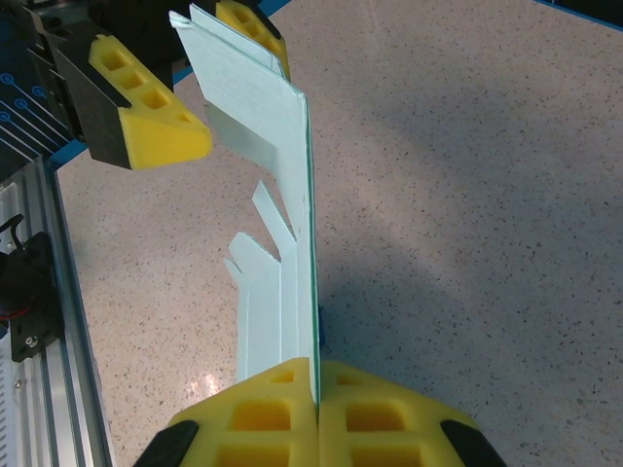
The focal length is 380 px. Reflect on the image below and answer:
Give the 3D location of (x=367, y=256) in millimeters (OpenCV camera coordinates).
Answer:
(56, 19, 390)

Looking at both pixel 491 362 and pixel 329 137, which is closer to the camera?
pixel 491 362

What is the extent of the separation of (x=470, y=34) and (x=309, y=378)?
548mm

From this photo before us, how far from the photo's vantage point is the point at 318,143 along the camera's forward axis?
1.605ft

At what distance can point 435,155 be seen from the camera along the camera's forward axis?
16.61 inches

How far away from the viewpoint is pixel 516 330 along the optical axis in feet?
1.026

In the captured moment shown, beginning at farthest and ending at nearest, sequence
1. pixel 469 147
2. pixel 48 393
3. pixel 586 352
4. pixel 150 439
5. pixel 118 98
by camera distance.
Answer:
pixel 48 393 → pixel 469 147 → pixel 150 439 → pixel 586 352 → pixel 118 98

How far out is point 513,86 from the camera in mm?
431

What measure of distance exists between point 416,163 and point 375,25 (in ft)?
0.907

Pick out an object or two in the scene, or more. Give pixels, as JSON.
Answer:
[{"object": "thin card", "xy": [292, 185]}]

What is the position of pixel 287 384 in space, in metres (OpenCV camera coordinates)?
(-0.005, 0.030, 0.077)

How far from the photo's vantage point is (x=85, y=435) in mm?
398

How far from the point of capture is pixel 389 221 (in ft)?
1.315

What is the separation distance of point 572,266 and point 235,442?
35.2 centimetres

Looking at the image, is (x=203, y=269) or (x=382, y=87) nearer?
(x=203, y=269)

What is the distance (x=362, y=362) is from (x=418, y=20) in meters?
0.478

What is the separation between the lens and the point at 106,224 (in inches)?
21.75

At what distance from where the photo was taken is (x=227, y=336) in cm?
39.9
